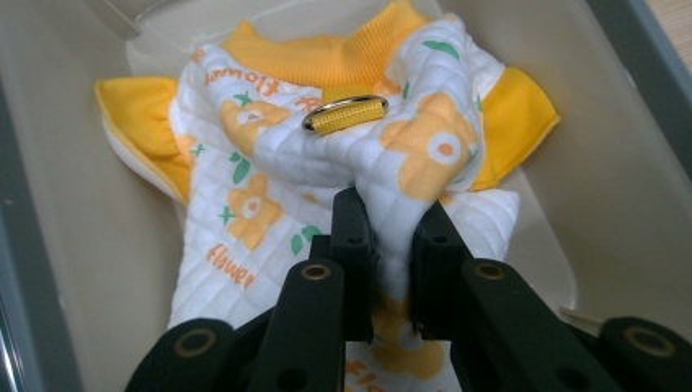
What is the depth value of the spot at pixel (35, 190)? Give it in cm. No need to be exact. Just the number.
11
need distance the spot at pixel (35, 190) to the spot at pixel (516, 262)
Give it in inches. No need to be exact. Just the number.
8
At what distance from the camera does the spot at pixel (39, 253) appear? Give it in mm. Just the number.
103
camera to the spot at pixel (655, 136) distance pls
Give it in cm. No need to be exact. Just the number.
11
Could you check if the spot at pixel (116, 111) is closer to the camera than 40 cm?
yes
